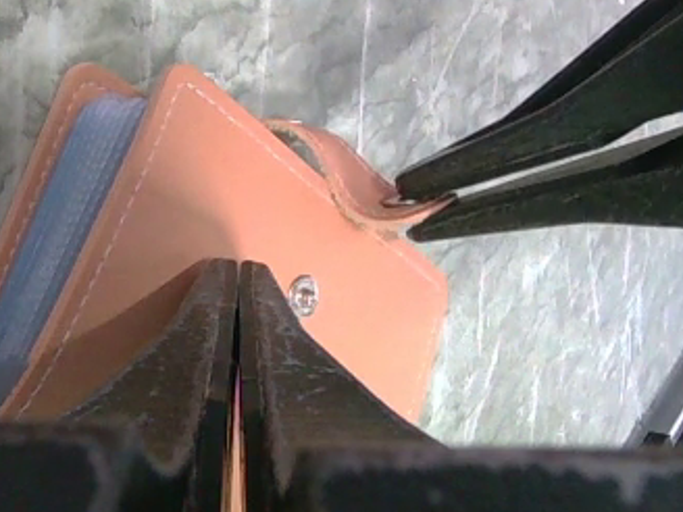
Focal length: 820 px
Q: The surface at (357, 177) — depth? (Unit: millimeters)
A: Approximately 181 mm.
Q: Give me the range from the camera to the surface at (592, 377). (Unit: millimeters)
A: About 382 mm from the camera.
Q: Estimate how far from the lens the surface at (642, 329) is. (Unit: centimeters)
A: The depth is 43.0 cm.
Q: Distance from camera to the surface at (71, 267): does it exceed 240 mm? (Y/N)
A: N
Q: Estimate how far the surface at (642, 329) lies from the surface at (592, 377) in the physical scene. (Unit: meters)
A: Somewhere around 0.064 m.
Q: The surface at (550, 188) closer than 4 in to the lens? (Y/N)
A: N
